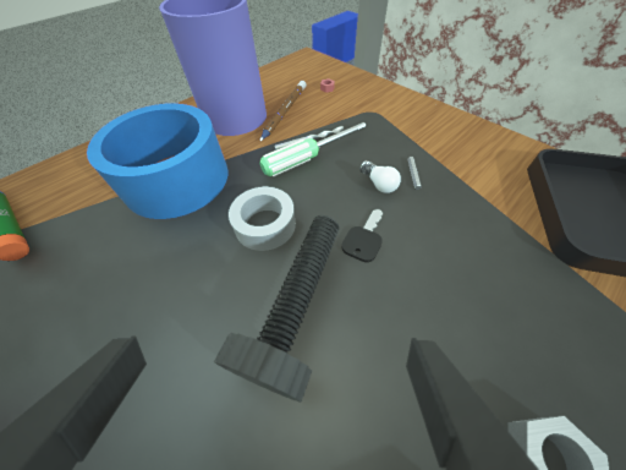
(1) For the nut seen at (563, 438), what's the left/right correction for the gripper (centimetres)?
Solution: right by 13.3 cm
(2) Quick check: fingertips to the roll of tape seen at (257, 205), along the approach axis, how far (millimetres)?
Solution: 146 mm
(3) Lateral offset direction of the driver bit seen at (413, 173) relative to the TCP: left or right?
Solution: right
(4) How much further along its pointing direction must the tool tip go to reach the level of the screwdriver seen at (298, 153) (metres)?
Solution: 0.192 m
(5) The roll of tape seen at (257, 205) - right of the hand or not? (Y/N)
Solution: N
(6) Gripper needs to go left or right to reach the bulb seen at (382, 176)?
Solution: right
